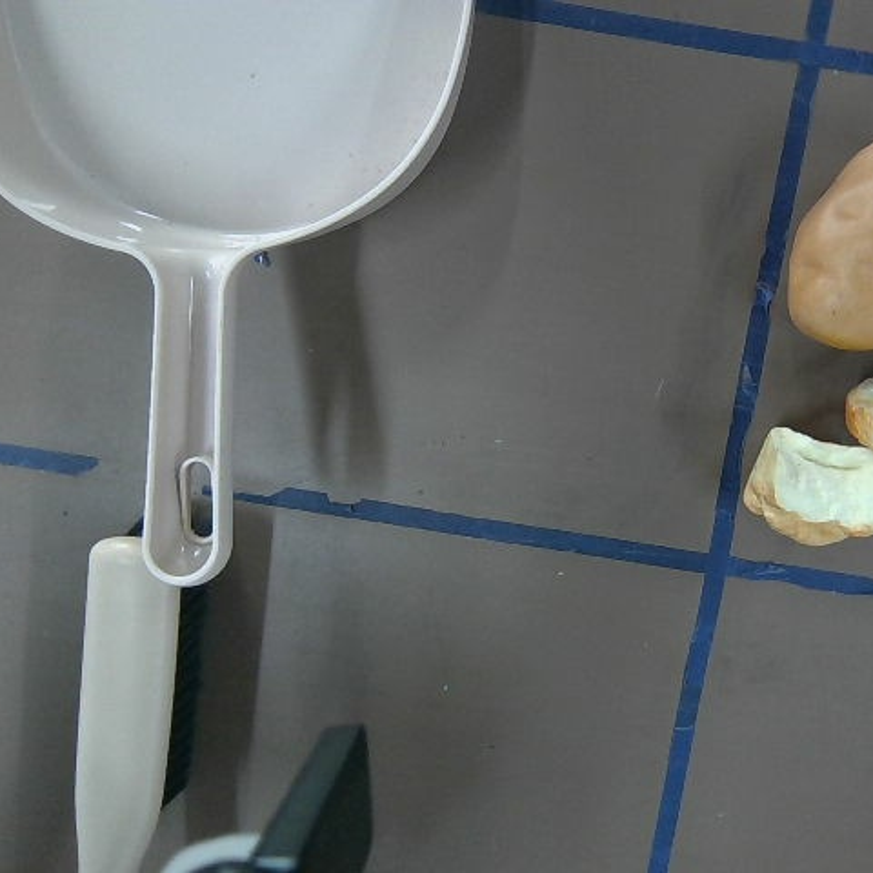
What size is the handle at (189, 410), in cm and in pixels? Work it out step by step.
Real span ~ 12.3 cm
Opposite edges: (187, 584), (191, 257)
Span in the image = sqrt((191 - 187)**2 + (584 - 257)**2) = 327 px
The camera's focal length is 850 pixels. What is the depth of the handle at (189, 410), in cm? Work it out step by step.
Distance from the camera = focal length * real span / span in the image = 850 * 12.3 / 327 = 32.0 cm
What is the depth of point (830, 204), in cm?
34.5
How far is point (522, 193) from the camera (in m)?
0.384
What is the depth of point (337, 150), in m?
0.378
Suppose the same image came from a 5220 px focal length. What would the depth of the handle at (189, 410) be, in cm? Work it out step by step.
Distance from the camera = focal length * real span / span in the image = 5220 * 12.3 / 327 = 196.3 cm
